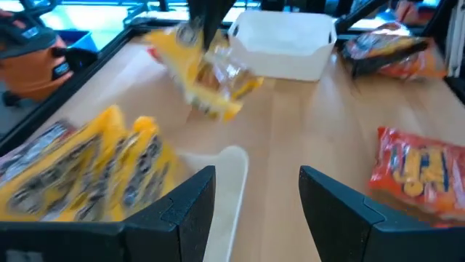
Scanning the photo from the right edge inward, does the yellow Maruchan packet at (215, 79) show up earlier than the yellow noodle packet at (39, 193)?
yes
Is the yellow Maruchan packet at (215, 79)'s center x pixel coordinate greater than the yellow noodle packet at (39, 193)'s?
yes
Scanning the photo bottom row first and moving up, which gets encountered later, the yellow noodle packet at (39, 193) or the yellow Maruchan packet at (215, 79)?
the yellow Maruchan packet
